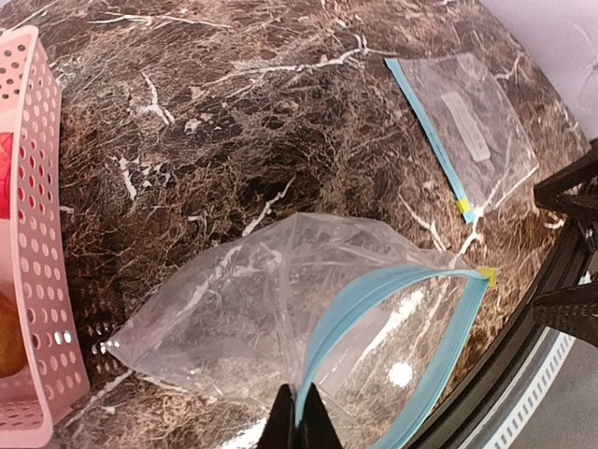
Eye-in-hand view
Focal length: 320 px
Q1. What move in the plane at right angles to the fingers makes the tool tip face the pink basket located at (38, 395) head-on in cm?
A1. Left: 13.3 centimetres / down: 4.0 centimetres.

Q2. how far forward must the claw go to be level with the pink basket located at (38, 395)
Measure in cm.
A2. 0.5 centimetres.

